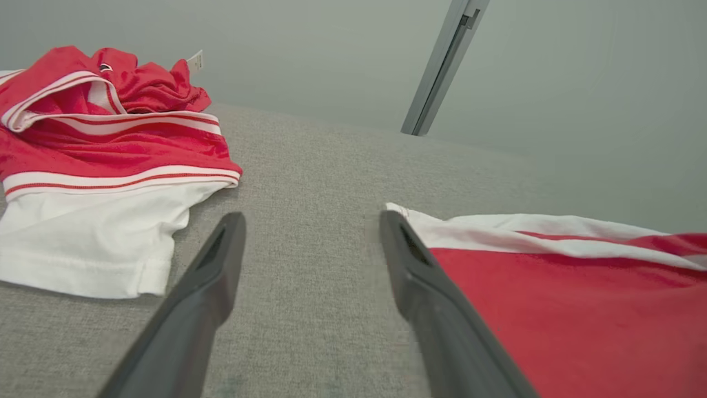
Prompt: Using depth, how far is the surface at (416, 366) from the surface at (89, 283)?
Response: 18 centimeters

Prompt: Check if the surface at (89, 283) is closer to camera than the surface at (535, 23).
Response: yep

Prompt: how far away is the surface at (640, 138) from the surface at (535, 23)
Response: 44 centimeters

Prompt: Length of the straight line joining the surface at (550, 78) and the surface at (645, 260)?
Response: 57 centimeters

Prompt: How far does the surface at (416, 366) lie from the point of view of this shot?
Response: 19 centimeters

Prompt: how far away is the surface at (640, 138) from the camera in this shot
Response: 86 centimeters

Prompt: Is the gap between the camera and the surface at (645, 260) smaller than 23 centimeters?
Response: nope

